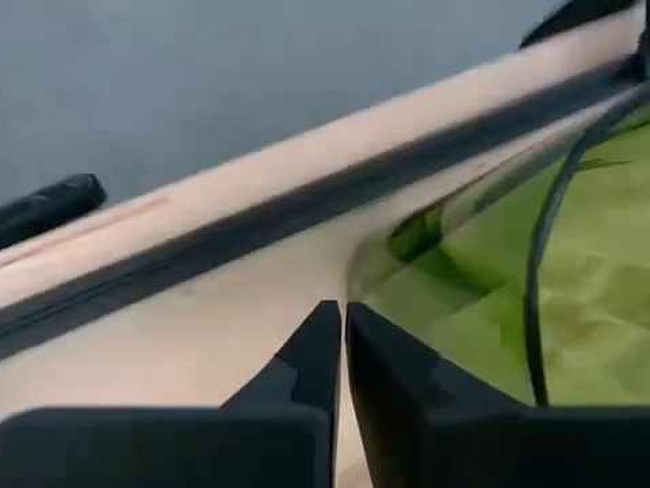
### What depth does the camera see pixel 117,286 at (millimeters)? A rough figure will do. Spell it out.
two hundred four millimetres

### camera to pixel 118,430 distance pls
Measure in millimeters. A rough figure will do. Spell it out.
thirty-three millimetres

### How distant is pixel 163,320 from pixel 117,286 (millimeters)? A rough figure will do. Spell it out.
twenty-seven millimetres

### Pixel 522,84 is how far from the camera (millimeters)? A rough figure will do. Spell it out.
two hundred sixty-three millimetres

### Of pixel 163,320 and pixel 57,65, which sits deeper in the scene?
pixel 57,65

